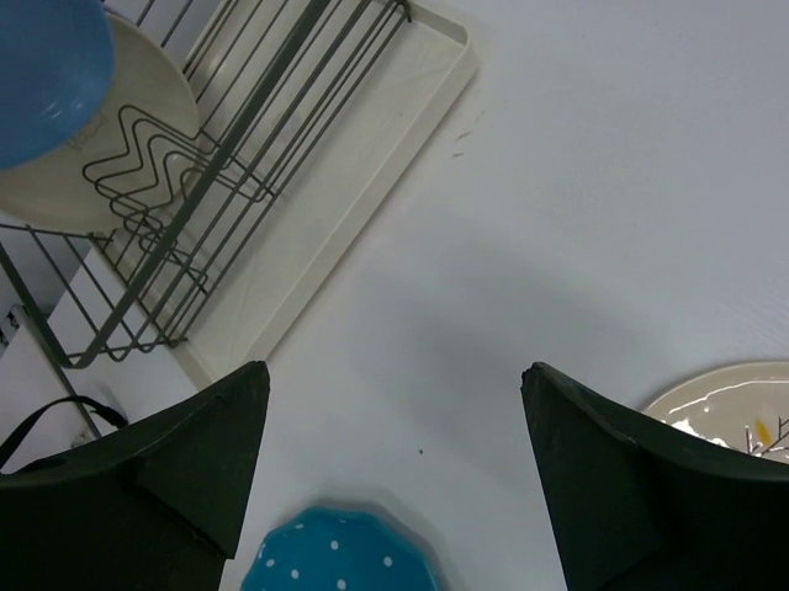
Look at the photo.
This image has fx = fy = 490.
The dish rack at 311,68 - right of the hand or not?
no

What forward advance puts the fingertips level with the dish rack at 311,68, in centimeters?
38.5 centimeters or so.

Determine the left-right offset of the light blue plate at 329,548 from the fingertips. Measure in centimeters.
Roughly 5.7 centimeters to the left.

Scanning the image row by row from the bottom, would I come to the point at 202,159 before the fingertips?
No.

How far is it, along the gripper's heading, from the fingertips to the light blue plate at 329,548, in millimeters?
The light blue plate at 329,548 is 24 millimeters ahead.

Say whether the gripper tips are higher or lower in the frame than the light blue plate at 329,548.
The gripper tips are higher in the frame.

